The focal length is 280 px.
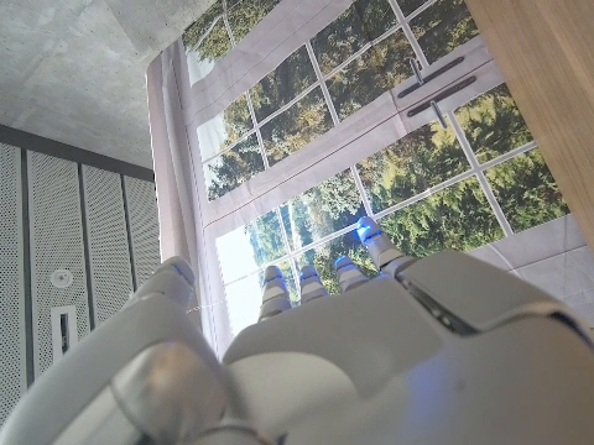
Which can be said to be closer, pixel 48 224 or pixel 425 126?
pixel 425 126

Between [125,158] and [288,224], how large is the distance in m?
1.324

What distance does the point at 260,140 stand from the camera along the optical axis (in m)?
0.718

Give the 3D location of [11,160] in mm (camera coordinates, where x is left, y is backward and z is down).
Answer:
(1151, -1163, -231)

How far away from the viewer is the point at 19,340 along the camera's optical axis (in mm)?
994

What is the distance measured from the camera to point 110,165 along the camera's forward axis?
148.1cm

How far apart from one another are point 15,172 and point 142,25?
778 millimetres

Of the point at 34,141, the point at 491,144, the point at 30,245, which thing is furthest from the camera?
the point at 34,141

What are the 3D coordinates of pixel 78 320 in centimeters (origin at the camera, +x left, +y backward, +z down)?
(88.3, -114.3, 36.7)

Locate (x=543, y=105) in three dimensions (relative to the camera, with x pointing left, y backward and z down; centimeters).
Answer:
(-34.5, -37.9, -15.0)

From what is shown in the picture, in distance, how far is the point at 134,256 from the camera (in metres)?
1.406

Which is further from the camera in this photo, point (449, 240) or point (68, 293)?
point (68, 293)

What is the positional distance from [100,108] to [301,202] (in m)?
1.102

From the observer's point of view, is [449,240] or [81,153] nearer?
[449,240]

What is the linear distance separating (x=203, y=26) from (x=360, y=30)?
0.552m

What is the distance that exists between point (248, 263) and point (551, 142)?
0.594 meters

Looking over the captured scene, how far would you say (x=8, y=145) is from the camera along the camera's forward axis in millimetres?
1170

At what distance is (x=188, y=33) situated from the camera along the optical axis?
3.100 ft

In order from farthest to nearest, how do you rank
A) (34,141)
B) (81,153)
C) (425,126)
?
(81,153), (34,141), (425,126)

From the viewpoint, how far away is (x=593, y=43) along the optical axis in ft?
0.859

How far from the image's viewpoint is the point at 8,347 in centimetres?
96.6

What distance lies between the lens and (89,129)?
4.278 ft

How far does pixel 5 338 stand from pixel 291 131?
1.169 metres
